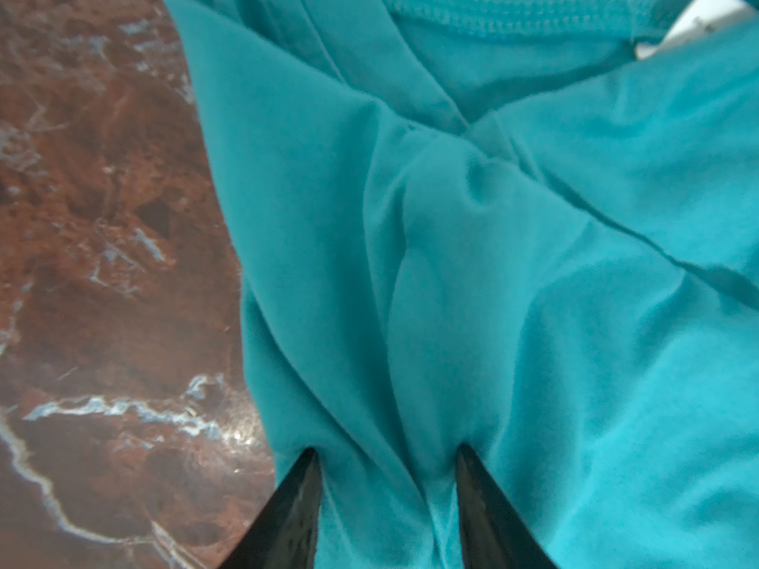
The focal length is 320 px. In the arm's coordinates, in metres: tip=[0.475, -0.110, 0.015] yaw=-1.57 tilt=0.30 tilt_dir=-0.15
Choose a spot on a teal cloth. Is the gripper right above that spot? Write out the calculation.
Teal cloth: at (652, 368)
Going straight down, the gripper lands at: (384, 467)
Offset right in the picture ≈ 0.080 m
Offset up in the picture ≈ 0.027 m
Picture right, in the arm's axes = (cos(yaw), sin(yaw)) = (cos(-1.57), sin(-1.57)) = (0.001, -1.000)
Picture up, in the arm's axes = (-sin(yaw), cos(yaw)) = (1.000, 0.001)
Move = offset right * picture right + offset up * picture up = 0.080 * (0.001, -1.000) + 0.027 * (1.000, 0.001) = (0.027, -0.080) m
Goal = tip + move = (0.475, -0.110) + (0.027, -0.080) = (0.502, -0.190) m
Distance to move = sqrt(0.027^2 + (-0.080)^2) = 0.084 m
Lined up (within 0.02 m)? 0.084 >= 0.02, so no
